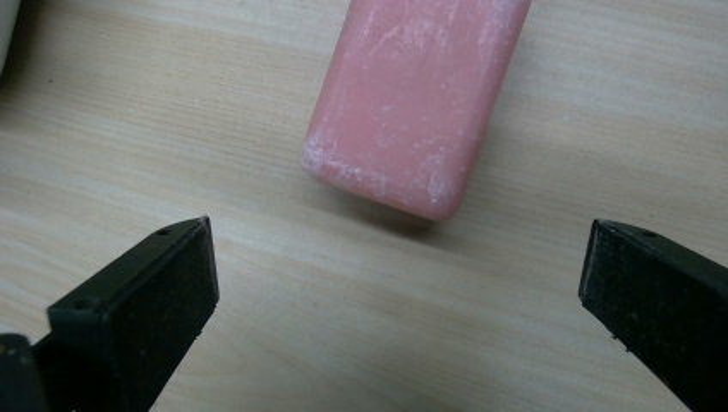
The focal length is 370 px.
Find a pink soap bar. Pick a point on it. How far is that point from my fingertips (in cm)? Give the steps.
Where the fingertips would meet: at (392, 227), depth ≈ 11.2 cm
Pink soap bar: at (416, 96), depth ≈ 10.8 cm
Ahead = object depth - fingertip depth = 10.8 - 11.2 = -0.4 cm
Right of the fingertips ≈ 0.7 cm
Down from the fingertips ≈ -3.8 cm
Straight-line distance = √(ahead² + right² + down²) = √((-0.4)² + 0.7² + (-3.8)²) = 3.9 cm
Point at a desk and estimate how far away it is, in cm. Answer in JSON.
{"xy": [260, 301], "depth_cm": 15.2}
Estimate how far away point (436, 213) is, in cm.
11.0
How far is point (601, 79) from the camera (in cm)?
12.8
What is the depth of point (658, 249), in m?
0.071
